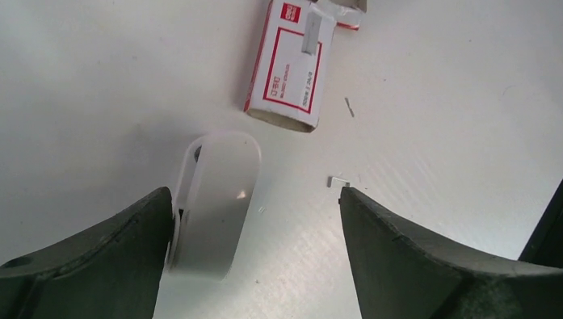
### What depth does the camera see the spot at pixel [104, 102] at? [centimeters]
15.3 cm

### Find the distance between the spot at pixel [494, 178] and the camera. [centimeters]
25.9 cm

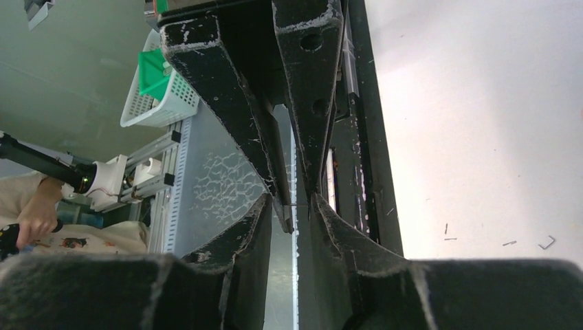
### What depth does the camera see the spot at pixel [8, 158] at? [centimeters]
76.6 cm

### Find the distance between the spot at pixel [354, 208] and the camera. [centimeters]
42.0 cm

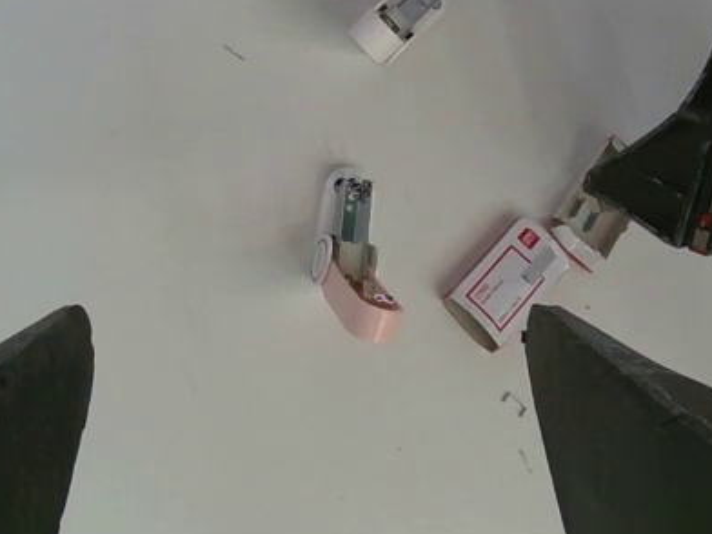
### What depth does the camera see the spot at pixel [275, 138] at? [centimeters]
39.7 cm

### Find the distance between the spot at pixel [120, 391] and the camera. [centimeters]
34.5 cm

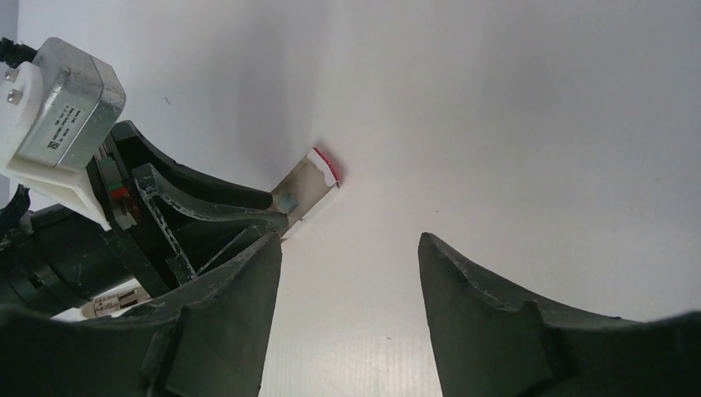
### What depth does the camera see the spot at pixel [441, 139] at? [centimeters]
23.5 cm

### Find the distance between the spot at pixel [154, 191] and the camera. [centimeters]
17.4 cm

